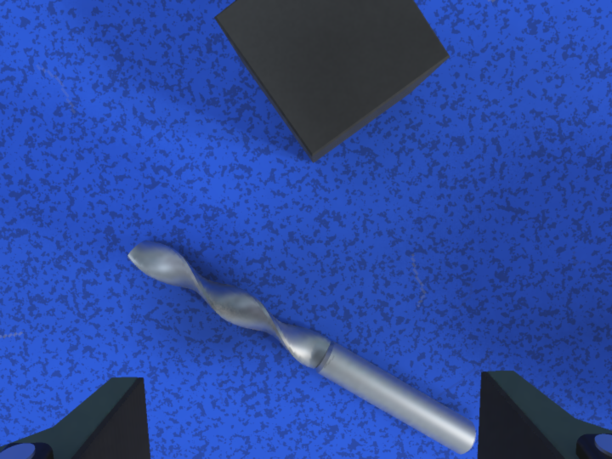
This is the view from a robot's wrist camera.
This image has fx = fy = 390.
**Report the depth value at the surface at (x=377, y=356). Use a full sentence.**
Seen from the camera, the surface at (x=377, y=356) lies at a depth of 121 mm.

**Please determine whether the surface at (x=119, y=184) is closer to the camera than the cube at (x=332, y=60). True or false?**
false

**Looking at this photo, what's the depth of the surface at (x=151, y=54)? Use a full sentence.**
The photo places the surface at (x=151, y=54) at a depth of 111 mm.

